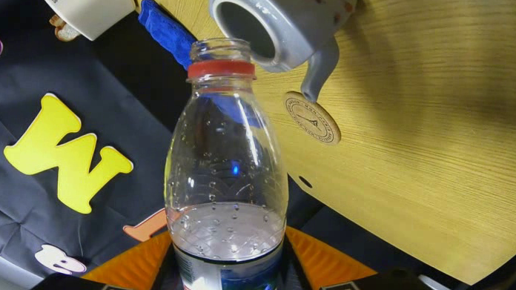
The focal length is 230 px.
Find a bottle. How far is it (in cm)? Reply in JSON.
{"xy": [225, 173], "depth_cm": 9.2}
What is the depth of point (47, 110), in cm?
51.2
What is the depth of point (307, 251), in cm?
10.2
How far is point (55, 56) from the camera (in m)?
0.479
